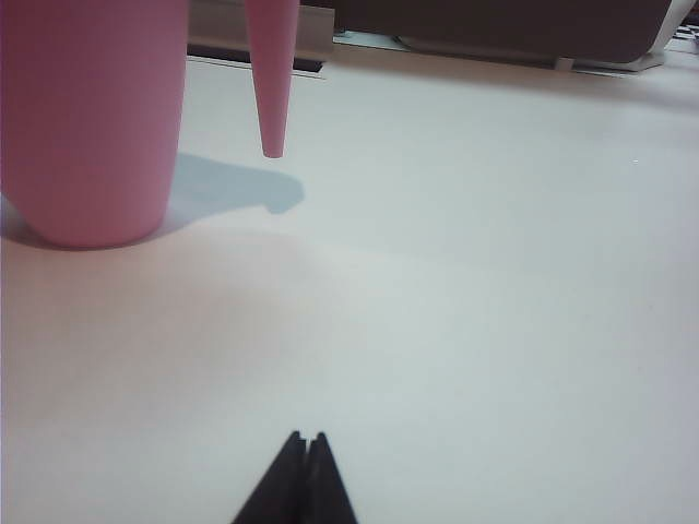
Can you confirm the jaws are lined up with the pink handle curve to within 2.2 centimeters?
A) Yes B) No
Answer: B
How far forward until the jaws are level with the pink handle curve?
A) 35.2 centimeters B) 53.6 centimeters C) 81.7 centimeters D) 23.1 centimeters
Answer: D
